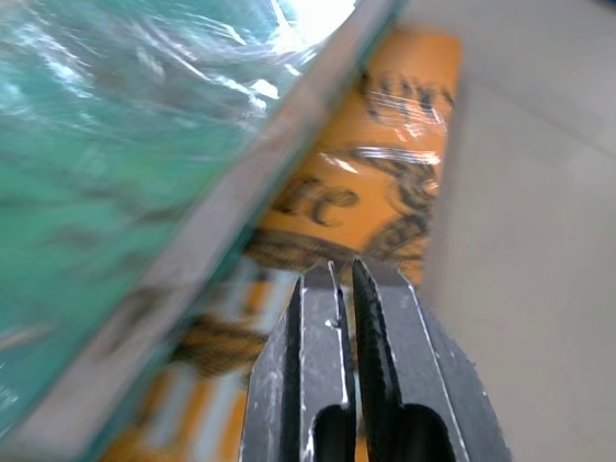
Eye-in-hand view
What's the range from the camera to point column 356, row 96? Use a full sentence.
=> Relative to the camera, point column 356, row 96 sits at a depth of 7.0 inches.
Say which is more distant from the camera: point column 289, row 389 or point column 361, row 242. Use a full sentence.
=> Of point column 289, row 389 and point column 361, row 242, the more distant from the viewpoint is point column 361, row 242.
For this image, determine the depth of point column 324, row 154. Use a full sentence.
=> The photo places point column 324, row 154 at a depth of 6.4 inches.
